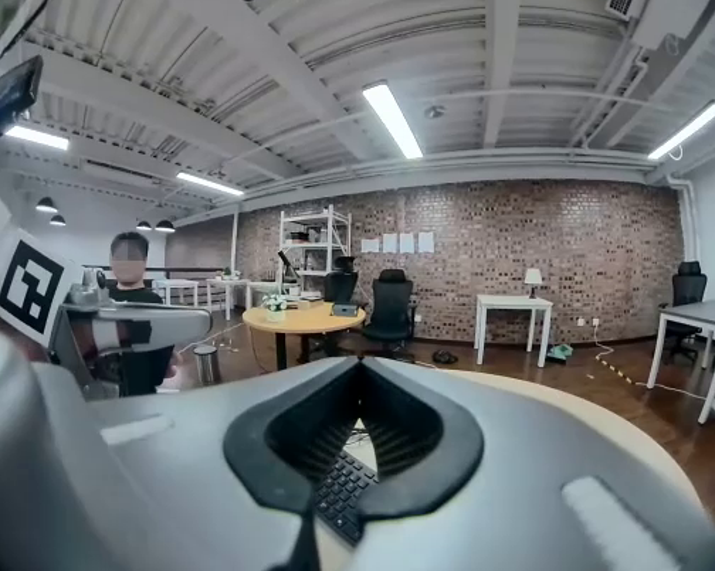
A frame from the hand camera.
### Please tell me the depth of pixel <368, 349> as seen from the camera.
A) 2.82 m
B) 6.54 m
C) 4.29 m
A) 2.82 m

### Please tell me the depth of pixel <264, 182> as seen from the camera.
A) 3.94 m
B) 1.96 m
A) 3.94 m

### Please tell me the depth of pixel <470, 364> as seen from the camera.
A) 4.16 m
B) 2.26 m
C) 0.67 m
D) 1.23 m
B) 2.26 m

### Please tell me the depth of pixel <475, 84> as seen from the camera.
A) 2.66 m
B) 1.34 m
B) 1.34 m

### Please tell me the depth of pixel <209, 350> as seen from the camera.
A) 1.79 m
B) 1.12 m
A) 1.79 m

